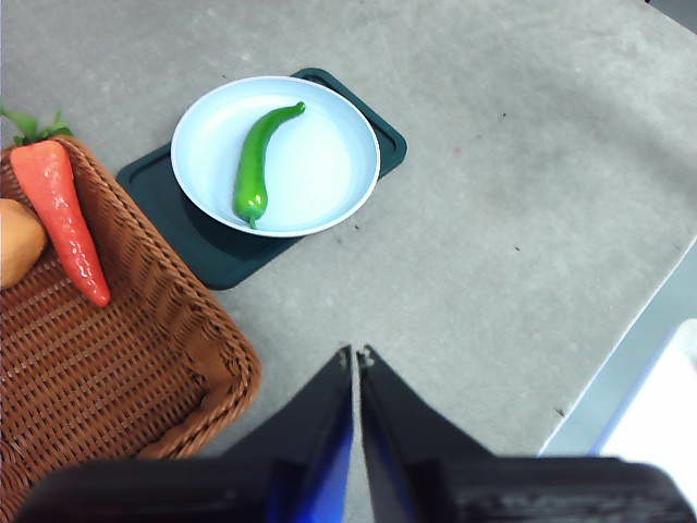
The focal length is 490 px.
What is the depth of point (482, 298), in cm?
47.2
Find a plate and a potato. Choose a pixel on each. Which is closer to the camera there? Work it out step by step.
Plate: pixel (322, 155), depth ≈ 52.2 cm
Potato: pixel (23, 234), depth ≈ 37.6 cm
Comparison: 37.6 < 52.2
Closer to the camera: potato
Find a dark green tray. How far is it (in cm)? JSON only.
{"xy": [221, 255], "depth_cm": 45.0}
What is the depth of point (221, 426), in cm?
32.5
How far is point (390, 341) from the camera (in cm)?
43.8
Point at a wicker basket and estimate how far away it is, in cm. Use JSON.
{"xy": [146, 375], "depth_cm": 38.3}
